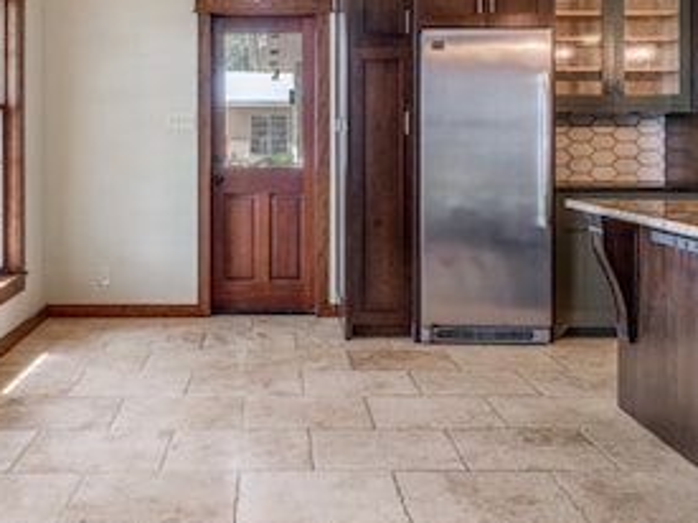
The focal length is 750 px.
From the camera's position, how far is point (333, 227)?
5150 millimetres

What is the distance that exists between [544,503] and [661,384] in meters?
0.87

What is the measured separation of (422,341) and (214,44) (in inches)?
94.1

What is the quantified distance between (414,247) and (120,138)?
2110 mm

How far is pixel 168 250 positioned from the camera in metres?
5.10

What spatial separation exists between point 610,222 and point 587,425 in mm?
881

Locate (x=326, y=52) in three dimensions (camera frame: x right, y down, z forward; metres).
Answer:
(-0.17, -1.44, 4.98)

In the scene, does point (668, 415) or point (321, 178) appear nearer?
point (668, 415)

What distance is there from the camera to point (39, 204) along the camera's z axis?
4.81 meters

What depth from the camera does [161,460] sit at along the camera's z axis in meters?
2.95

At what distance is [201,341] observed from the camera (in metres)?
4.62

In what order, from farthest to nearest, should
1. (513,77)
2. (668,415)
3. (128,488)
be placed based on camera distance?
(513,77)
(668,415)
(128,488)

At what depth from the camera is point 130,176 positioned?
500 centimetres

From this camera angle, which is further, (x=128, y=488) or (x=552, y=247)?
(x=552, y=247)

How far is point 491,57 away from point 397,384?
199 centimetres

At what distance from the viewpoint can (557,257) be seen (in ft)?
16.1

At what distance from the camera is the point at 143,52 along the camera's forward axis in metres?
4.87

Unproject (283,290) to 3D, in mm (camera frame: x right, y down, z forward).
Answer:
(-483, 177, 5306)

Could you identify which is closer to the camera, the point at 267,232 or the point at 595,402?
the point at 595,402

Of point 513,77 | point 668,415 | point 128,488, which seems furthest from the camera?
point 513,77

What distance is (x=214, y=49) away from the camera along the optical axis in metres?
4.97

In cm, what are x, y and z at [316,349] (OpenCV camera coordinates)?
(-22, 49, 453)

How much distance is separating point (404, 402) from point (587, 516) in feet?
3.82
